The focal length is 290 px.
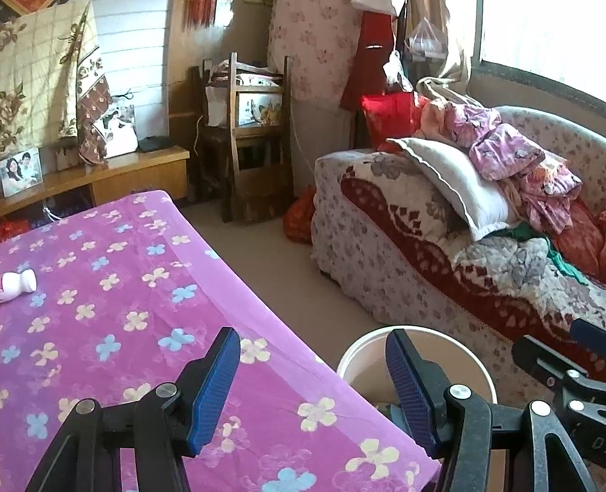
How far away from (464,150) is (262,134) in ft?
3.378

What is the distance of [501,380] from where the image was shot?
1.919ft

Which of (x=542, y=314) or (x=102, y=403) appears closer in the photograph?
(x=102, y=403)

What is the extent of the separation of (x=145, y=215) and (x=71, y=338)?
0.381 metres

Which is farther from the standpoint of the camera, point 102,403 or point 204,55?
point 204,55

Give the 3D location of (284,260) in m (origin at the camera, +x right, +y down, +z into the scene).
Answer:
(-0.083, 0.063, 1.297)

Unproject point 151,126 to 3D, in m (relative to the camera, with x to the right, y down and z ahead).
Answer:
(-0.895, -0.716, 1.473)

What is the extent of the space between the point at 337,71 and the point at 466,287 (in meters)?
1.434

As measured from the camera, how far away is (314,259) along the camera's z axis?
119.4 centimetres

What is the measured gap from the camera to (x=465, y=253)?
2.137 ft

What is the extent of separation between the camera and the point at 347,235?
0.971 metres

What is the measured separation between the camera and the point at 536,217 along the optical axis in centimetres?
69.5

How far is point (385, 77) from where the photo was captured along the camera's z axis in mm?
1173

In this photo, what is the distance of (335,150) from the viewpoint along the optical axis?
1690mm

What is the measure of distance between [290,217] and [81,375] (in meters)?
1.242

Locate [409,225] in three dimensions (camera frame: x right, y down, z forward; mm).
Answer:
(281, -57, 745)

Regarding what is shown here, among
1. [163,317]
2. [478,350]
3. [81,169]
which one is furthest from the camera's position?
[81,169]

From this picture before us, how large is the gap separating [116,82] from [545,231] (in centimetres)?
205.3

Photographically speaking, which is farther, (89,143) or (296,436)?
(89,143)

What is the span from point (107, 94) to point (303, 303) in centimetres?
141.3

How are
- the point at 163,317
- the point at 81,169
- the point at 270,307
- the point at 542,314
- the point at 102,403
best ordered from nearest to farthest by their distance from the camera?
1. the point at 102,403
2. the point at 163,317
3. the point at 542,314
4. the point at 270,307
5. the point at 81,169

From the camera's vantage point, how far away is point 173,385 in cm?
7.4

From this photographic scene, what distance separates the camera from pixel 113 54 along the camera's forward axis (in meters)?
1.099
